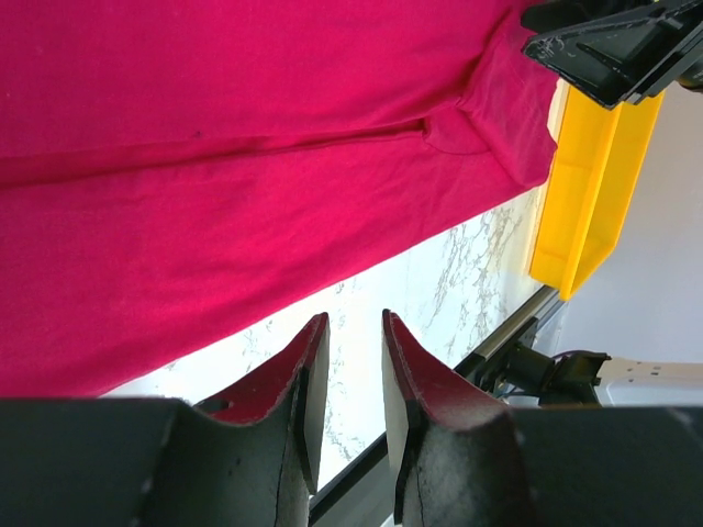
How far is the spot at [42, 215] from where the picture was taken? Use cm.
15.7 cm
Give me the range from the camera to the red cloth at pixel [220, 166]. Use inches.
7.9 in
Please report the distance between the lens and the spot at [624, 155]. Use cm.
68.2 cm
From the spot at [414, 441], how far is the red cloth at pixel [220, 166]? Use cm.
16.5 cm
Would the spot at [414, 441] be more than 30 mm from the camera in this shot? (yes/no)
yes
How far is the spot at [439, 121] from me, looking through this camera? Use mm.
311 mm
